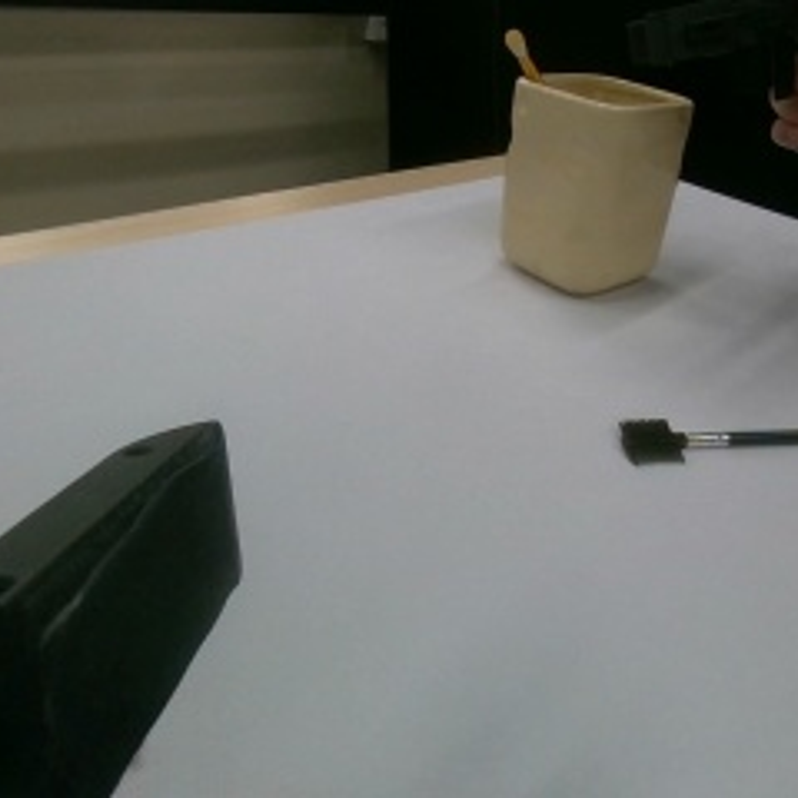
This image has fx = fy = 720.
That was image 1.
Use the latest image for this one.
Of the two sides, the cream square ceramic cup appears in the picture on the right.
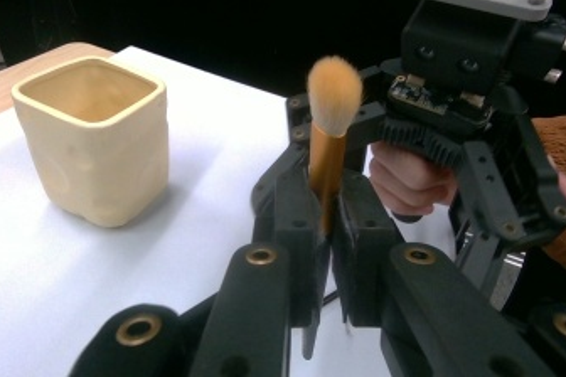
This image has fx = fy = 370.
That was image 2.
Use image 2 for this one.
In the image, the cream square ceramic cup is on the left.
